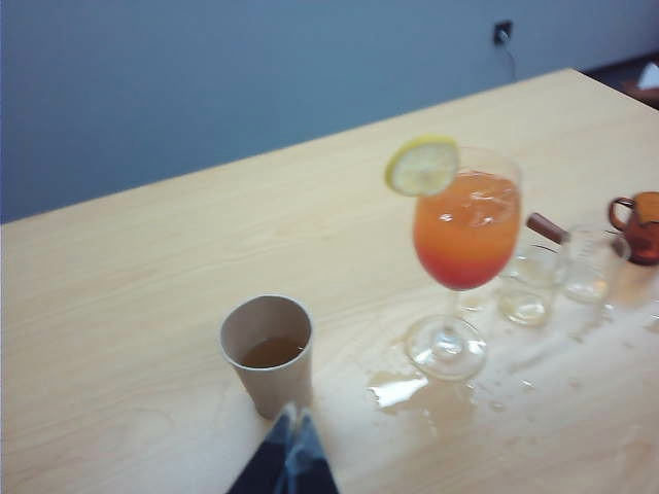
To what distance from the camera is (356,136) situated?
2.503 feet

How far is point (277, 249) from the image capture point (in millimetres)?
573

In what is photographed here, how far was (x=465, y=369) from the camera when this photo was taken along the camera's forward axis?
43.4 cm

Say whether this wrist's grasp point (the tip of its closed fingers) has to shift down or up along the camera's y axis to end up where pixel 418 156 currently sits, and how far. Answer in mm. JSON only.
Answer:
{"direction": "up", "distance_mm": 98}

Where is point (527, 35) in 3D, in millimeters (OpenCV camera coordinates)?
(879, -988, 2180)

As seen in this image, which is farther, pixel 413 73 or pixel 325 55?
pixel 413 73

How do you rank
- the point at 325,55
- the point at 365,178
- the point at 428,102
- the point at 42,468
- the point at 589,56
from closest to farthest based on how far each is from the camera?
1. the point at 42,468
2. the point at 365,178
3. the point at 325,55
4. the point at 428,102
5. the point at 589,56

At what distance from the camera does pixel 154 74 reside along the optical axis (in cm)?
155.1

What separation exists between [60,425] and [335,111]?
172.2cm

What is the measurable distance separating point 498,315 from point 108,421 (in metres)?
0.38

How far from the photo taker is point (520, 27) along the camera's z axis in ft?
7.01

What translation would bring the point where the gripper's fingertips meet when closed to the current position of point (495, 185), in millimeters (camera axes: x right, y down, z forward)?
(119, -81, 230)

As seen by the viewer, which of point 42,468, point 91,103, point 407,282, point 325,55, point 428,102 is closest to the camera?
point 42,468

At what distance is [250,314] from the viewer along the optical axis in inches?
15.56

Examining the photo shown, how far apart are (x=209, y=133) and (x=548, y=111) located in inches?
51.35

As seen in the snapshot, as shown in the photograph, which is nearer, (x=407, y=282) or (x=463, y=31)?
(x=407, y=282)

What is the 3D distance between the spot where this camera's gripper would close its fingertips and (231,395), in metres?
0.36

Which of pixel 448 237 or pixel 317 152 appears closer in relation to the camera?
pixel 448 237

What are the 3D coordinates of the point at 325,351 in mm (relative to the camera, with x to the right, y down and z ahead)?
(-12, 102, 459)

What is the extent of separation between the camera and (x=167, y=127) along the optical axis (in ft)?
5.49

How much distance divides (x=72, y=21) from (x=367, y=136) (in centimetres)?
112.4

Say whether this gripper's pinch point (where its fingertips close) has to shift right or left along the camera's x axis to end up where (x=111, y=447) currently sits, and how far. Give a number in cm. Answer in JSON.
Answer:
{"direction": "left", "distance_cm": 18.4}

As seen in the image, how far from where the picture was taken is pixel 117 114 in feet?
5.17

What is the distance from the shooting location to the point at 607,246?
1.776 ft

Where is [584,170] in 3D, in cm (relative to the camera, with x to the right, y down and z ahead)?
(34.2, -10.8, 65.3)

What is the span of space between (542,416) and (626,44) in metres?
2.77

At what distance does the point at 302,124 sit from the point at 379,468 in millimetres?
1705
